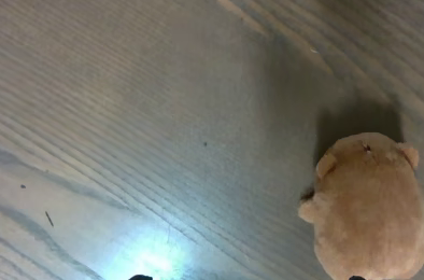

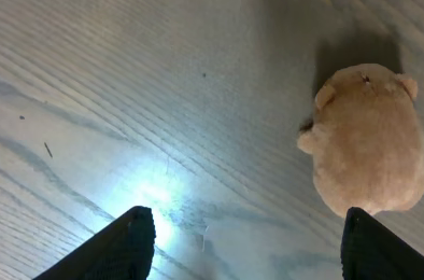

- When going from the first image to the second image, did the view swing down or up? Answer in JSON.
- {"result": "down"}
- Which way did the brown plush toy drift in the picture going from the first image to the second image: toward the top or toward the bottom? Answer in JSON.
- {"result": "toward the top"}
